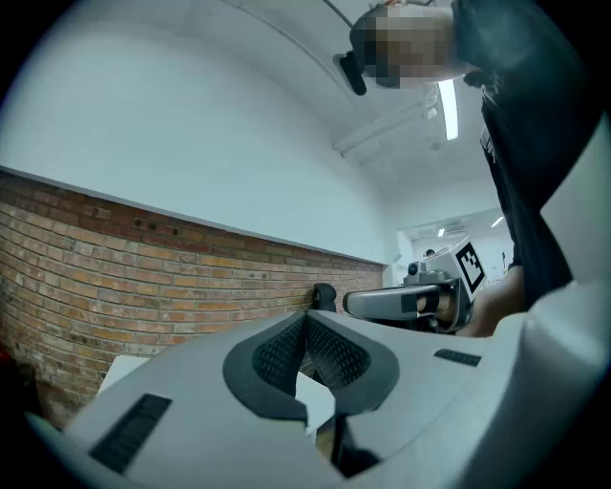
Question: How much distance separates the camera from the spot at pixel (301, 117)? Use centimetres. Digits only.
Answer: 124.5

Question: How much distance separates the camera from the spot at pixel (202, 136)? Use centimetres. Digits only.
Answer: 57.1

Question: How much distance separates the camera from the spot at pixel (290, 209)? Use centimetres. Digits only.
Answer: 95.2

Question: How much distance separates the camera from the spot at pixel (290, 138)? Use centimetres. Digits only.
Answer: 107.0

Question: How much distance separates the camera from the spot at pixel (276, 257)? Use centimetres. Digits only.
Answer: 98.7

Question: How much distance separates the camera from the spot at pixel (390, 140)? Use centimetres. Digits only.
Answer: 178.2

